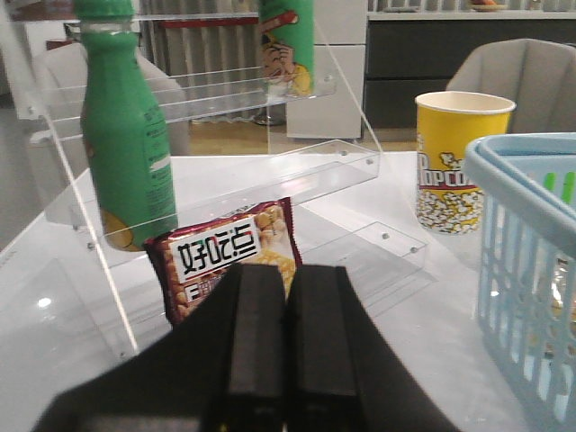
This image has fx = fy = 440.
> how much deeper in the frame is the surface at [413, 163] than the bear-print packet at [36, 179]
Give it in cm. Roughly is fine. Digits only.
No bear-print packet in this image
> What's farther from the viewpoint: the maroon-edged cracker packet or the surface at [277, 319]?
maroon-edged cracker packet
> For the log: distance between the surface at [165, 140] and the green bottle at [127, 145] (cm)? Roughly is fine. Digits only.
3
